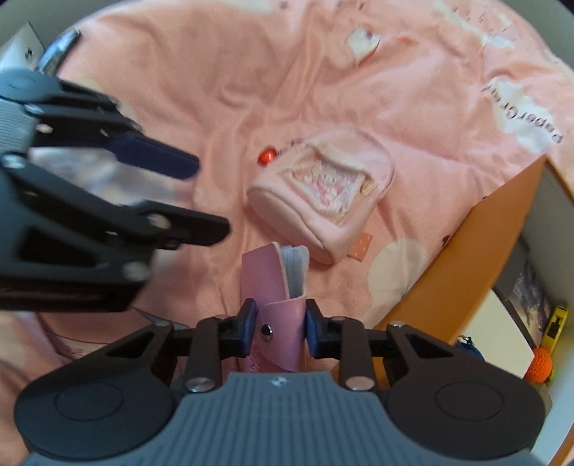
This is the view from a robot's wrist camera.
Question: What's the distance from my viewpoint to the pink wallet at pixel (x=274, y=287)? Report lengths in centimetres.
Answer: 13

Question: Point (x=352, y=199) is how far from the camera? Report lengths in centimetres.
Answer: 20

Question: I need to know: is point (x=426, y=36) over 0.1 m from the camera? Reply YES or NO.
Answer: YES.

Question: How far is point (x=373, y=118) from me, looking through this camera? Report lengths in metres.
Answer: 0.27

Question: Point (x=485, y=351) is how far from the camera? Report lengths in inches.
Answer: 7

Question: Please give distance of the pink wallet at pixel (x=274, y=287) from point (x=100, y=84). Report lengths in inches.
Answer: 8

